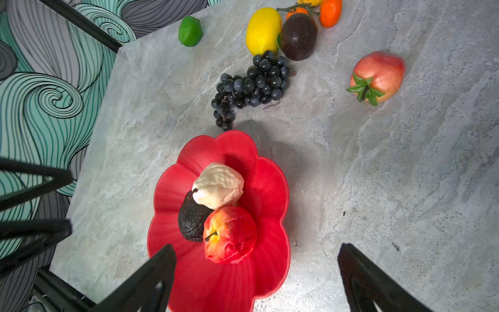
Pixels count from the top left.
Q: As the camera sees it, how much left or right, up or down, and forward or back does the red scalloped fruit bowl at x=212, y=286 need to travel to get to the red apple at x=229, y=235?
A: 3.1 cm right; 8.4 cm up; 3.6 cm back
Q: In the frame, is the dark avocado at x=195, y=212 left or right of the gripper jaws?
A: Left
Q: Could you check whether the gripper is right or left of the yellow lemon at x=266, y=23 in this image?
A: Left
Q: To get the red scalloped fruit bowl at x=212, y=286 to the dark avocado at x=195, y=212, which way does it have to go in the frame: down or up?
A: Up
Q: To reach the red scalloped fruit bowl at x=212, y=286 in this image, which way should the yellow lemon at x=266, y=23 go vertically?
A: Down
